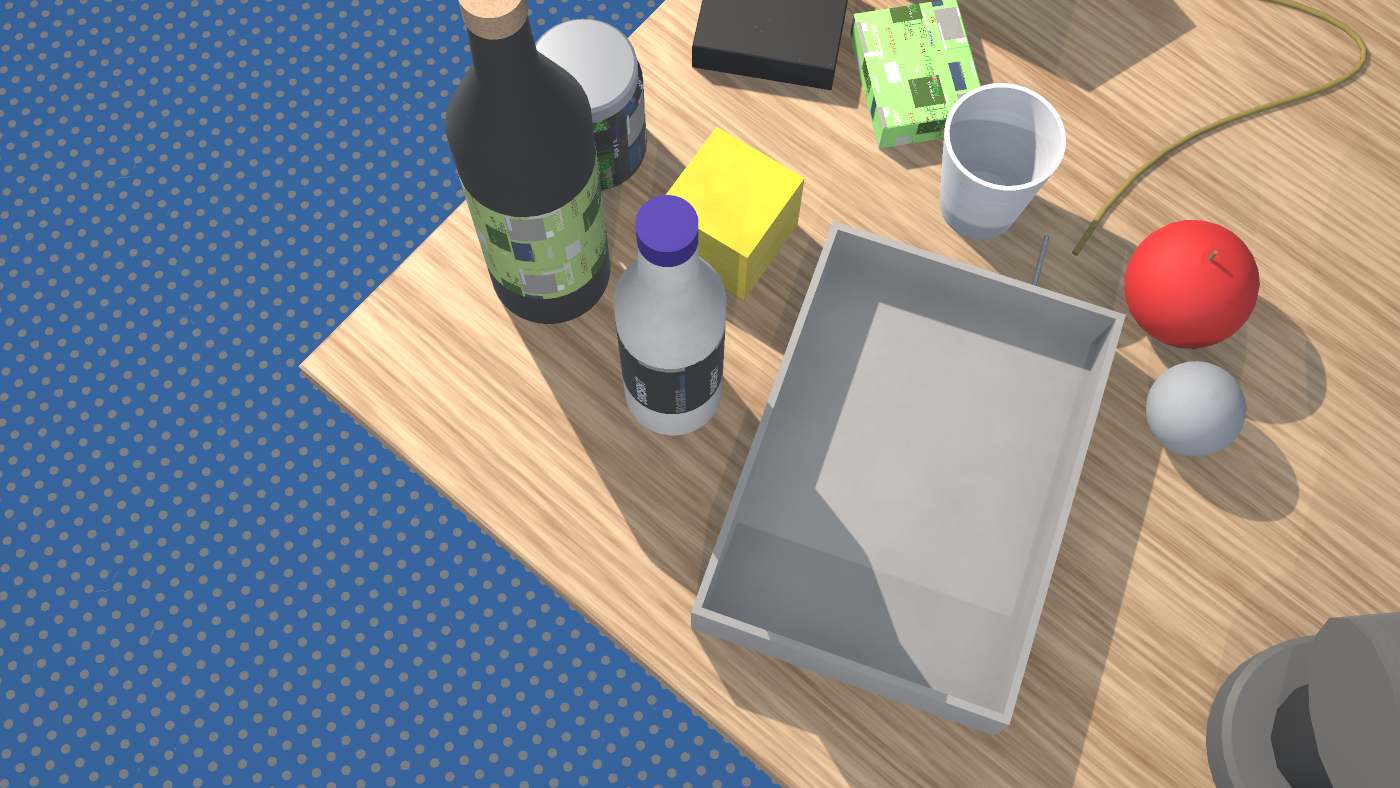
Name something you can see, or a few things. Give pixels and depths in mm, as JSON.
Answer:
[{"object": "cube", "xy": [739, 208], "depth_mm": 901}]

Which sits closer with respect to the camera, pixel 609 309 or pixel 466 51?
pixel 609 309

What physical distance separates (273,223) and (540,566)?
113.1 centimetres

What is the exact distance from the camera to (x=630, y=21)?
6.516 ft

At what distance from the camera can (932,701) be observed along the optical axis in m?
0.830

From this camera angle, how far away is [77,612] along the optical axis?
67.70 inches

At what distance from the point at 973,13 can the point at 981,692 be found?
18.00 inches

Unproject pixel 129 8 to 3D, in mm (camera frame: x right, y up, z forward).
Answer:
(-753, 509, 1990)

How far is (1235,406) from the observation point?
0.873 m

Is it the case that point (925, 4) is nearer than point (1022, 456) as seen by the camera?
No

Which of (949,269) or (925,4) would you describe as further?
(925,4)

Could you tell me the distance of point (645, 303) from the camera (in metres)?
0.766

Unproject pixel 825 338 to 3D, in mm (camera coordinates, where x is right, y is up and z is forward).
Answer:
(78, 35, 938)

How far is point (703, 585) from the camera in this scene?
2.762 ft

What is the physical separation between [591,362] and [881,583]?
22.3 cm

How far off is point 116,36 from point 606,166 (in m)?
1.294

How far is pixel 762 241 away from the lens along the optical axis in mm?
902

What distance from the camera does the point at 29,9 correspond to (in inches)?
78.30
